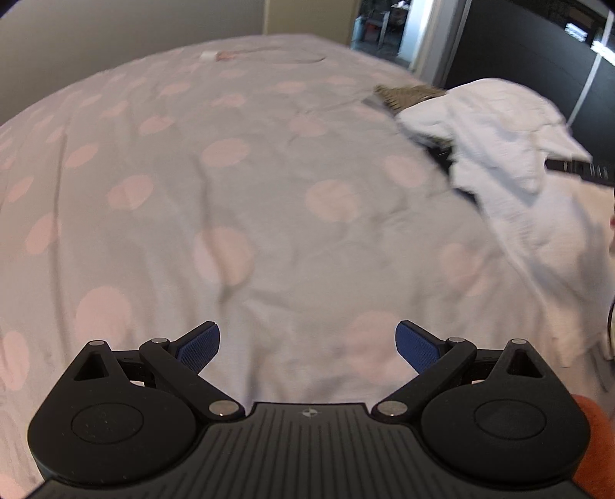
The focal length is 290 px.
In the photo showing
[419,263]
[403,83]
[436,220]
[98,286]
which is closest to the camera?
[98,286]

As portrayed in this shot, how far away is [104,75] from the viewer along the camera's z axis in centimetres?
63.1

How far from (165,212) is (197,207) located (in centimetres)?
4.0

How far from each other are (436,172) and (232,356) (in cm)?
39.7

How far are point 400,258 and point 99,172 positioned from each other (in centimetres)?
43.5

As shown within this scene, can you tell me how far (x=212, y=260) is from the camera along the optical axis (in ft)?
0.885

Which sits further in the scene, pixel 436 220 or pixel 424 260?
pixel 436 220

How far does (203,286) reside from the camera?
252 millimetres

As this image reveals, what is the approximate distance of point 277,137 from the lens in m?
0.412

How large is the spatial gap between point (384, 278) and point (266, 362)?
0.467 feet

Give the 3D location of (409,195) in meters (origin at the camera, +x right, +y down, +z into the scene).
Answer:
(0.138, -0.084, 0.368)

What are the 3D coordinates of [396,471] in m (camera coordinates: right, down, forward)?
(0.016, 0.040, 0.041)

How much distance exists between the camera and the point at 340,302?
0.856 feet

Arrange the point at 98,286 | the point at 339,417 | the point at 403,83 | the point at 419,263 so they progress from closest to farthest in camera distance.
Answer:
the point at 339,417, the point at 98,286, the point at 419,263, the point at 403,83

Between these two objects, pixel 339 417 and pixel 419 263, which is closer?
pixel 339 417

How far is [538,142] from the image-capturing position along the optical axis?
32.2 cm

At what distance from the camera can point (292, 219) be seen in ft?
1.030

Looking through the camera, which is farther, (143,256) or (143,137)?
(143,137)

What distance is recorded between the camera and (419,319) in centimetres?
25.9

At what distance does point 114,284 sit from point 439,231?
376 millimetres

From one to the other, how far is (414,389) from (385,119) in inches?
21.37

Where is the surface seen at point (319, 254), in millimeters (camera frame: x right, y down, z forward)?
(11, -2, 290)

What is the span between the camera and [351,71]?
2.220 feet
